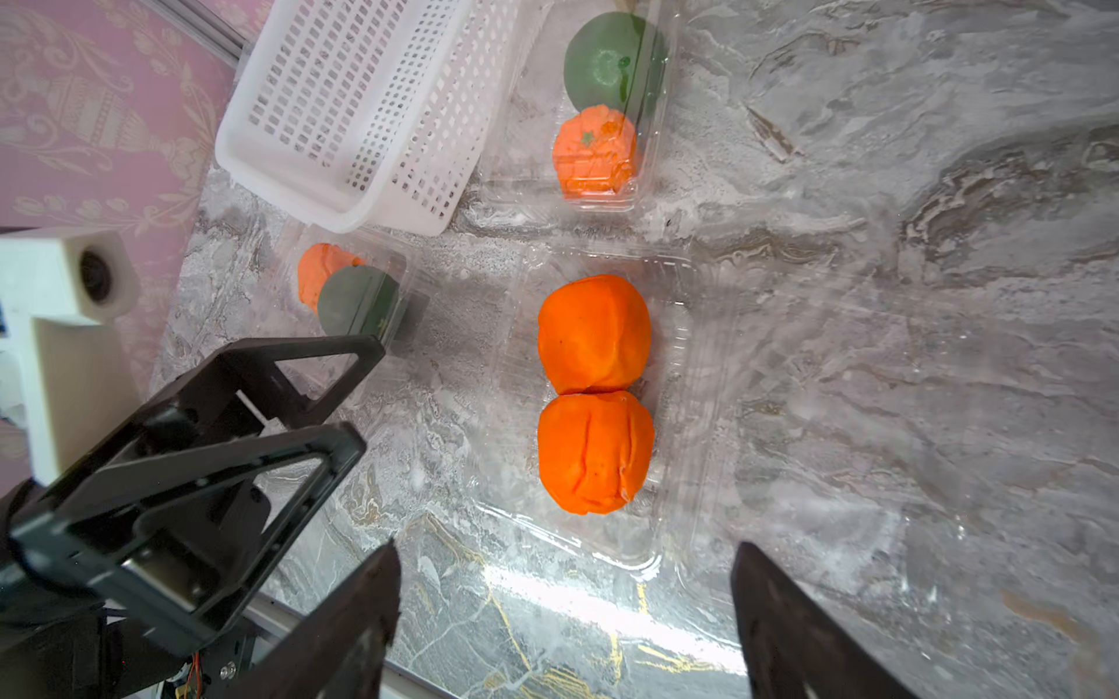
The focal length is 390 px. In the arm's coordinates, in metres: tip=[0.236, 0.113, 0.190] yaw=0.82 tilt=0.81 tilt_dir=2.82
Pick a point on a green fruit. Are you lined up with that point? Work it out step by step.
Green fruit: pixel (356, 299)
Going straight down, the gripper lands at: (672, 498)
Gap right in the image ≈ -0.223 m
Gap up in the image ≈ 0.133 m
Image right, in the arm's axes = (cos(yaw), sin(yaw)) = (cos(0.82), sin(0.82)) = (0.682, 0.731)
Image up, in the arm's axes = (-sin(yaw), cos(yaw)) = (-0.731, 0.682)
Move = gap right × image right + gap up × image up = -0.223 × (0.682, 0.731) + 0.133 × (-0.731, 0.682) = (-0.249, -0.072) m
Goal = tip + move = (0.236, 0.113) + (-0.249, -0.072) = (-0.013, 0.041) m
Length of the move = √((-0.249)² + (-0.072)²) = 0.259 m
Lined up (within 0.02 m)? 0.259 ≥ 0.02, so no
